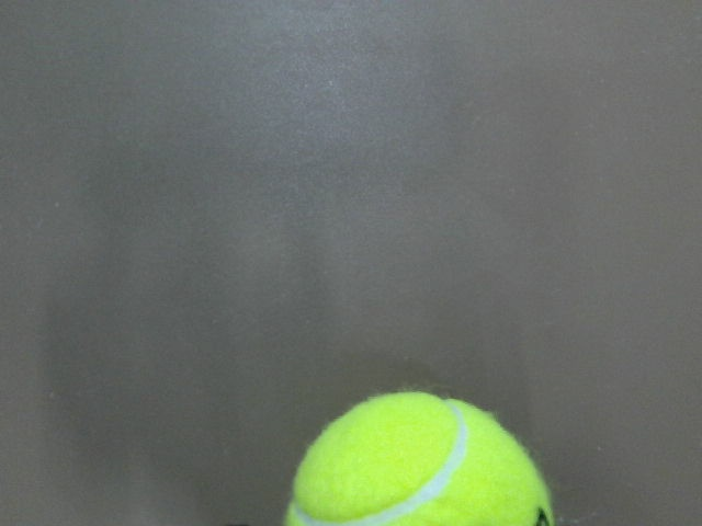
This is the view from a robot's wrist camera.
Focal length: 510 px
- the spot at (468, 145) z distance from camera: 20.2cm
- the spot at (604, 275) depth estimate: 19.8cm
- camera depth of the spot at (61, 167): 18.1cm
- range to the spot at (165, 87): 19.2cm
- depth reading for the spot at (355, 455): 12.4cm
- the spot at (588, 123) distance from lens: 21.1cm
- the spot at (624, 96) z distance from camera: 21.5cm
